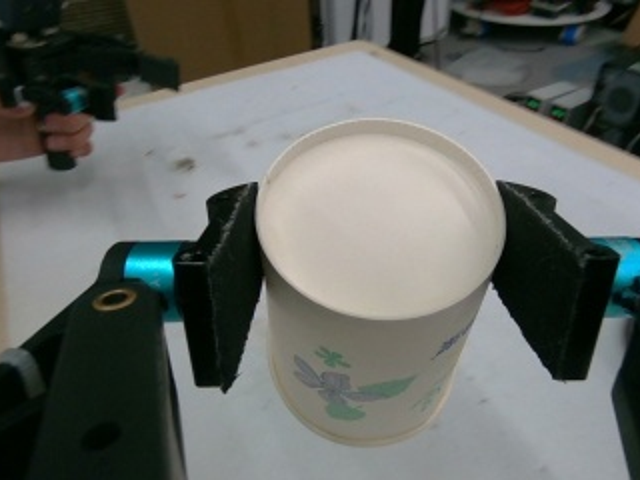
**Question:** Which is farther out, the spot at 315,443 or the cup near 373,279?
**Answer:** spot at 315,443

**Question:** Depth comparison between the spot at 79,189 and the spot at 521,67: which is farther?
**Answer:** spot at 521,67

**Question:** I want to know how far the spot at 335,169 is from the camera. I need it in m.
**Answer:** 0.106

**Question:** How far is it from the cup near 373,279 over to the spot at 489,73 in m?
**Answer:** 2.598

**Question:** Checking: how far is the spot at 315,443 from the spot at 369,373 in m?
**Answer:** 0.155

